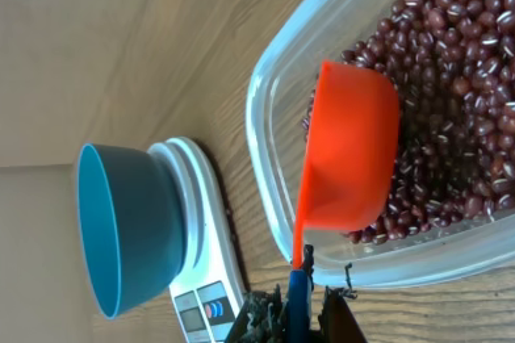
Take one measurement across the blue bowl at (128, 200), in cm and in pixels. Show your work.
Actual size ~ 13.8 cm
Edge pixels: (117, 147), (145, 300)
Size in pixels = sqrt((145 - 117)**2 + (300 - 147)**2) = 156 px
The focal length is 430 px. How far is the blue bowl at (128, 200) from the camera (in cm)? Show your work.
Depth = focal length * actual size / size in pixels = 430 * 13.8 / 156 = 38.0 cm
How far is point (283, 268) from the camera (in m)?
0.342
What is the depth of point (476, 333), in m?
0.210
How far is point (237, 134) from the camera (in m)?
0.386
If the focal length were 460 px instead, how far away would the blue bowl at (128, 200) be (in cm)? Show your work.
Depth = focal length * actual size / size in pixels = 460 * 13.8 / 156 = 40.7 cm
